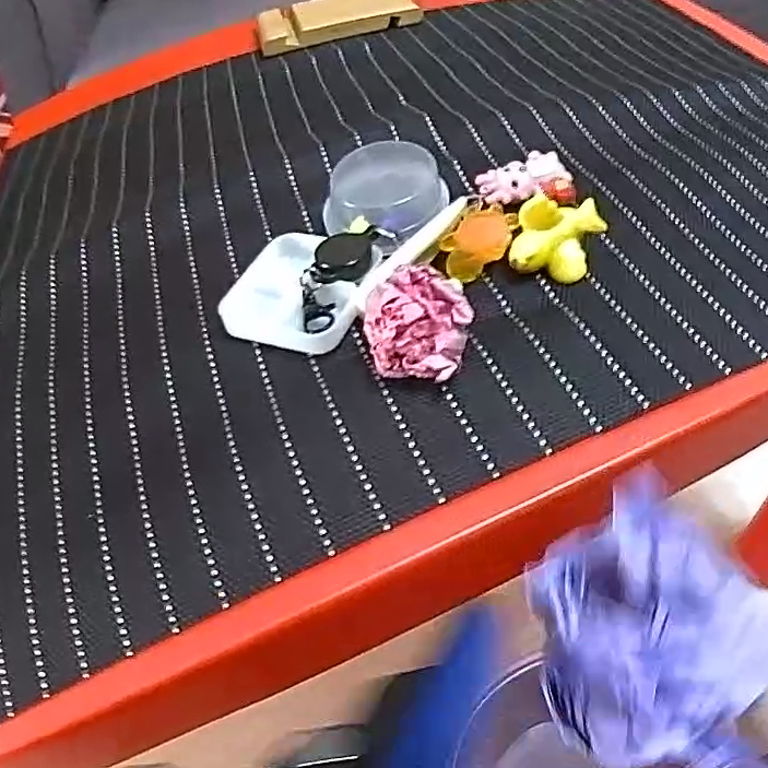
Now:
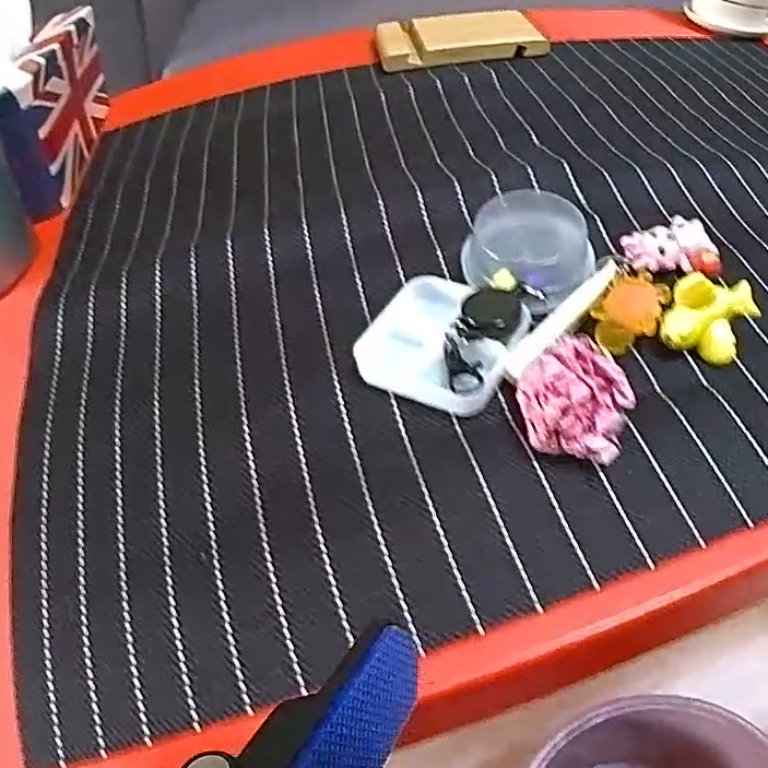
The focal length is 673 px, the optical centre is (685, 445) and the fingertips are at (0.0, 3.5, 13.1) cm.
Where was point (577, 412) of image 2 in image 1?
[414, 333]
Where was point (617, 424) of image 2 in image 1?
[459, 343]
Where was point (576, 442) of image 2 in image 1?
[417, 364]
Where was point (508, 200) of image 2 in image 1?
[365, 152]
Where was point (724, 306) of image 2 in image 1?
[571, 225]
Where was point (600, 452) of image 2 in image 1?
[440, 371]
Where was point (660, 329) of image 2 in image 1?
[508, 253]
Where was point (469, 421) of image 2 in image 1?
[324, 358]
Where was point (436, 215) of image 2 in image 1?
[303, 178]
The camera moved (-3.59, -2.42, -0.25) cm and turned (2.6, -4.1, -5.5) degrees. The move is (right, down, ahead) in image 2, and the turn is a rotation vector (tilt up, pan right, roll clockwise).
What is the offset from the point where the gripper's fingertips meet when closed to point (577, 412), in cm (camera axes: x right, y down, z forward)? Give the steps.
Same point in image 1: (414, 333)
Lens distortion: too large to triangulate
Estimated depth ≈ 22.3 cm
Right of the camera = (x - centre x) · depth / focal length = (577 - 685) · 22.3 / 673 = -3.6 cm
Down from the camera = (y - centre y) · depth / focal length = (412 - 445) · 22.3 / 673 = -1.1 cm
Offset = (right, down, depth) - fingertips = (-3.6, -1.1, 22.3) - (0.0, 3.5, 13.1) = (-3.6, -4.6, 9.2) cm
Would closing now pinch that exact spot? no
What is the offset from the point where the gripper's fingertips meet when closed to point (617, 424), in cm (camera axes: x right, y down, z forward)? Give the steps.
Same point in image 1: (459, 343)
Lens distortion: too large to triangulate
Estimated depth ≈ 23.5 cm
Right of the camera = (x - centre x) · depth / focal length = (617 - 685) · 23.5 / 673 = -2.4 cm
Down from the camera = (y - centre y) · depth / focal length = (424 - 445) · 23.5 / 673 = -0.7 cm
Offset = (right, down, depth) - fingertips = (-2.4, -0.7, 23.5) - (0.0, 3.5, 13.1) = (-2.4, -4.2, 10.4) cm
Would closing now pinch that exact spot? no
